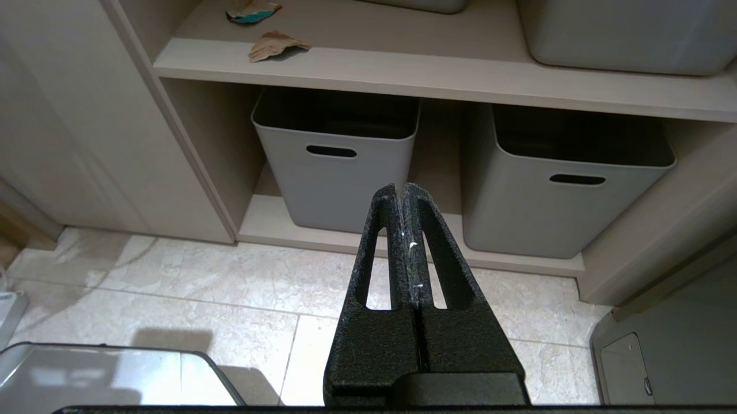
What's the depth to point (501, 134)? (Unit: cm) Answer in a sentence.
The z-distance from the camera to point (501, 134) is 90.1 cm.

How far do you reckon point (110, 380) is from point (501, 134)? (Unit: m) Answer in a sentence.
Measured in 3D, the distance from point (110, 380) to point (501, 134) is 0.871 m.

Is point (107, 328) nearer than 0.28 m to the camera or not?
No.

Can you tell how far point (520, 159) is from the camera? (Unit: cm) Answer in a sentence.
The camera is separated from point (520, 159) by 51.3 cm.

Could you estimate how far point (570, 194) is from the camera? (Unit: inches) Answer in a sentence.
In camera coordinates, point (570, 194) has a depth of 22.1 in.

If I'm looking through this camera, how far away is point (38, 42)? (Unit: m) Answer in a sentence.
Point (38, 42) appears at a camera distance of 0.427 m.

